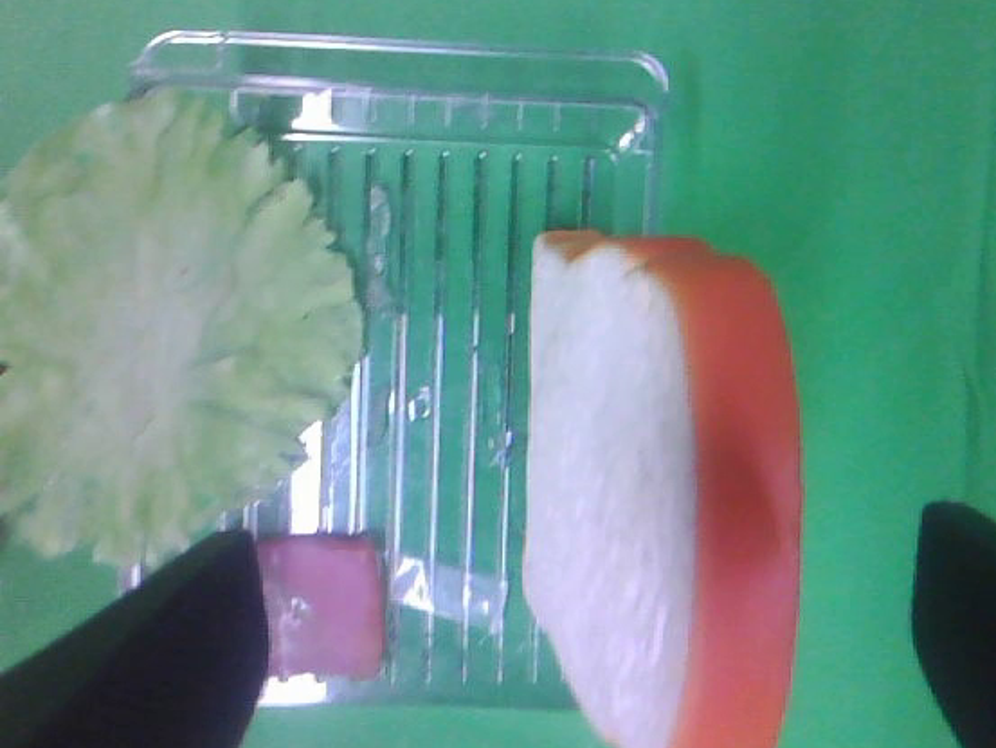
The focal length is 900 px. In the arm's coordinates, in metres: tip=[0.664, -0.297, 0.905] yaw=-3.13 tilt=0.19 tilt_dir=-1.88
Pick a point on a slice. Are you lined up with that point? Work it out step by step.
Slice: at (661, 545)
Where the gripper would land: (535, 359)
Gap right in the image ≈ 0.018 m
Gap up in the image ≈ -0.010 m
Image right, in the arm's axes = (cos(yaw), sin(yaw)) = (cos(-3.13), sin(-3.13)) = (-1.000, -0.012)
Image up, in the arm's axes = (-sin(yaw), cos(yaw)) = (0.012, -1.000)
Move = gap right × image right + gap up × image up = 0.018 × (-1.000, -0.012) + (-0.010) × (0.012, -1.000) = (-0.018, 0.010) m
Target = tip + move = (0.664, -0.297) + (-0.018, 0.010) = (0.646, -0.287) m
Distance to move = √((-0.018)² + 0.010²) = 0.021 m
Lined up (within 0.02 m)? 0.021 ≥ 0.02, so no
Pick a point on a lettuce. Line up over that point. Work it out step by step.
Lettuce: at (182, 314)
Where the gripper would land: (535, 359)
Gap right in the image ≈ -0.094 m
Gap up in the image ≈ 0.016 m
Image right, in the arm's axes = (cos(yaw), sin(yaw)) = (cos(-3.13), sin(-3.13)) = (-1.000, -0.012)
Image up, in the arm's axes = (-sin(yaw), cos(yaw)) = (0.012, -1.000)
Move = gap right × image right + gap up × image up = -0.094 × (-1.000, -0.012) + 0.016 × (0.012, -1.000) = (0.094, -0.015) m
Target = tip + move = (0.664, -0.297) + (0.094, -0.015) = (0.758, -0.312) m
Distance to move = √(0.094² + (-0.015)²) = 0.095 m
Already lined up (within 0.02 m)? 0.095 ≥ 0.02, so no
